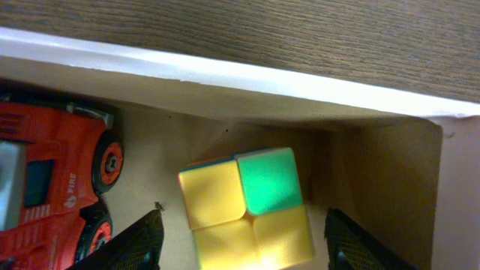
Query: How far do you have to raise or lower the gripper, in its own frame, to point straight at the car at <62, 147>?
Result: You'd move 2.6 cm up.
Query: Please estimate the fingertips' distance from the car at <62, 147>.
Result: I estimate 7.5 cm.
